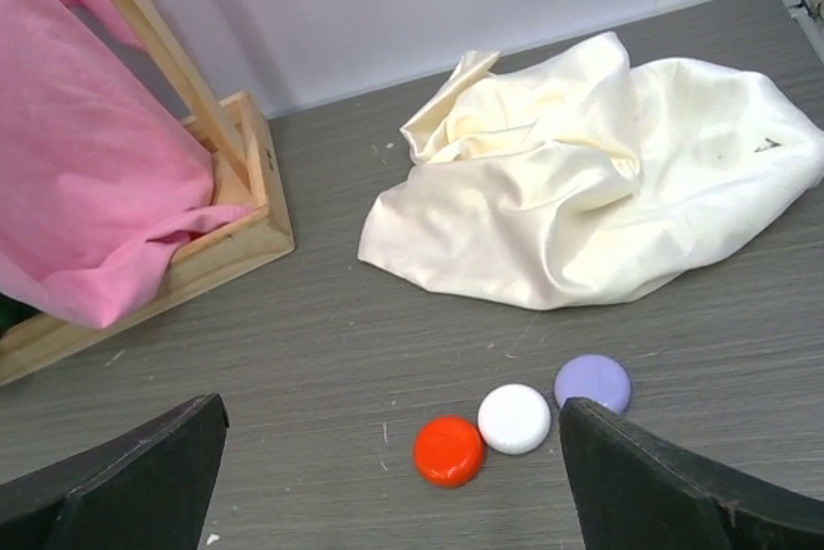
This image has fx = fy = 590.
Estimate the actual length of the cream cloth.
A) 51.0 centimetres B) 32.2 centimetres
B
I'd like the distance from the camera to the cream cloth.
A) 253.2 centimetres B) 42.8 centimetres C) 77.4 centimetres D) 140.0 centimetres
B
